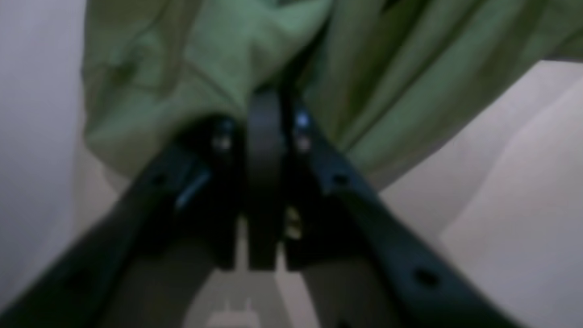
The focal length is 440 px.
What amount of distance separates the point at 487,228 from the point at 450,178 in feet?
0.069

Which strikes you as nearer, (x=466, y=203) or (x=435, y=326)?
(x=435, y=326)

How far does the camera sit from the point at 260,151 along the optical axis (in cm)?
9.7

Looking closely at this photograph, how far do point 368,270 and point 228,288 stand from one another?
0.125 m

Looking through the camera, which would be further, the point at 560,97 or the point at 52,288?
the point at 560,97

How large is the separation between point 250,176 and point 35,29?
0.640ft

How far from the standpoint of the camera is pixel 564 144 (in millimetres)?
160

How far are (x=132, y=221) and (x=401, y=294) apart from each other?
4.3 cm

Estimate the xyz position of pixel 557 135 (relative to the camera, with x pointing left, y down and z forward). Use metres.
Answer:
(-0.092, -0.010, 0.160)

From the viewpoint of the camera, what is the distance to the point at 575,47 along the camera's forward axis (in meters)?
0.155

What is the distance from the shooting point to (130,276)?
63 millimetres

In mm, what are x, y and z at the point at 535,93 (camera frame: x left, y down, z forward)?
(-86, -25, 161)

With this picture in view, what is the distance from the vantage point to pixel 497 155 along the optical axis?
16.4cm

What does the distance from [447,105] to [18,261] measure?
0.696 ft

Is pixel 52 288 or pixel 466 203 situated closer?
pixel 52 288

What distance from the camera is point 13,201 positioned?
0.218 m

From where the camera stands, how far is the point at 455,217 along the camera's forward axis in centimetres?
16.5

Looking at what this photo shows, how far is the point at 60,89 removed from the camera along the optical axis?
215 millimetres

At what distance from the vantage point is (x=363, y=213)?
76 millimetres

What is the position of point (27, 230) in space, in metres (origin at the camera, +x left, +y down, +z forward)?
(0.134, 0.034, 0.214)

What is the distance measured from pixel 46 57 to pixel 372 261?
220mm
